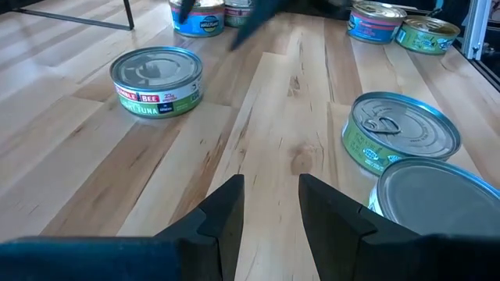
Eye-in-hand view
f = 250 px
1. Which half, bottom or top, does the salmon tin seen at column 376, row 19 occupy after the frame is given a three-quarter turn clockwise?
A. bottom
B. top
B.
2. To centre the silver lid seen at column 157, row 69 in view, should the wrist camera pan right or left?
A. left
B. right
A.
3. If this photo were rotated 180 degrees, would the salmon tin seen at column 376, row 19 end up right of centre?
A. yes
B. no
B.
